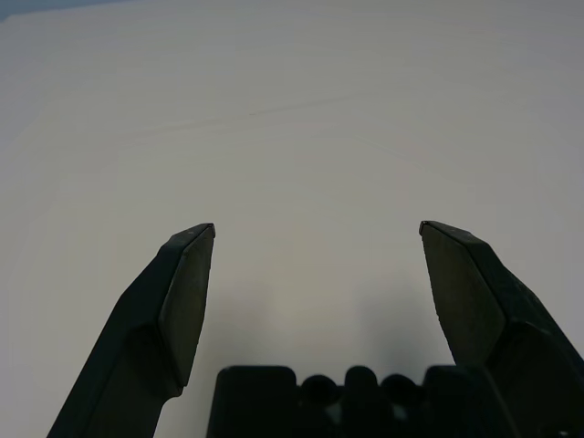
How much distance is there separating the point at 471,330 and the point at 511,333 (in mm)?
15

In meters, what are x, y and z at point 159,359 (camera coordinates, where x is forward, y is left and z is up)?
(0.079, 0.029, -0.030)

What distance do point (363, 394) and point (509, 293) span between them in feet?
0.14

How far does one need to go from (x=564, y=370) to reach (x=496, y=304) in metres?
0.02

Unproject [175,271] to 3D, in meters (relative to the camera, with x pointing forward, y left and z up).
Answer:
(0.087, 0.028, -0.012)

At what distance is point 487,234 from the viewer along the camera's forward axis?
0.20 meters

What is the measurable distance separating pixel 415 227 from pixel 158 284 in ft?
0.53

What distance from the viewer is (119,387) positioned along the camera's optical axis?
2.59 inches

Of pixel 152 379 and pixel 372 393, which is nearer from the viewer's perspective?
pixel 372 393

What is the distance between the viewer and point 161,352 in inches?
3.08

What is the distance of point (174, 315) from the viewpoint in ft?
0.27

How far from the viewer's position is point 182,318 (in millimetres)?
87

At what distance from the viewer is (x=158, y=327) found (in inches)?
2.90

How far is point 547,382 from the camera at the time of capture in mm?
66

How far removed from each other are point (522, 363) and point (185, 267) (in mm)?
78

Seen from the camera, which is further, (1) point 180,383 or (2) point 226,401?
(1) point 180,383

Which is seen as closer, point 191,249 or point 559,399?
point 559,399

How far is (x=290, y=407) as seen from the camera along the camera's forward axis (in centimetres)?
5.4

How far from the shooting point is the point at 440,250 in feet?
0.35

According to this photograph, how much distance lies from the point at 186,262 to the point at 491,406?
0.234ft

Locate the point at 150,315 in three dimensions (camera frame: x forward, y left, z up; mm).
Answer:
(74, 29, -19)
